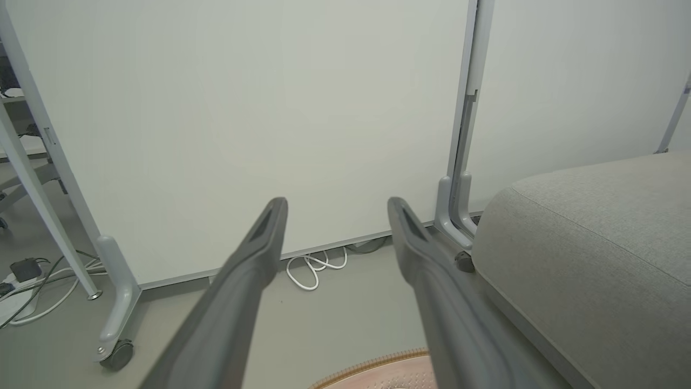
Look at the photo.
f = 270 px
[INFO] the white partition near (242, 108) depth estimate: 60 centimeters
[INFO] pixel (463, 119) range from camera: 78 centimeters
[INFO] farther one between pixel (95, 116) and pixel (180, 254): pixel (180, 254)
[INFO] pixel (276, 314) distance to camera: 69 centimeters
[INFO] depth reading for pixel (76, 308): 72 centimeters
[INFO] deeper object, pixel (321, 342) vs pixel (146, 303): pixel (146, 303)
